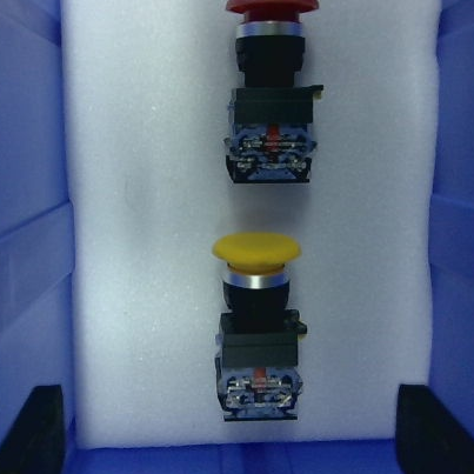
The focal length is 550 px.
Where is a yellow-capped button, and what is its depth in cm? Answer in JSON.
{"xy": [251, 253], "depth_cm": 24.0}
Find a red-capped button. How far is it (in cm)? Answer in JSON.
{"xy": [268, 4], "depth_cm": 21.9}
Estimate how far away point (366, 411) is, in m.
0.280
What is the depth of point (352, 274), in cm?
27.1
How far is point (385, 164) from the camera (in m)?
0.263
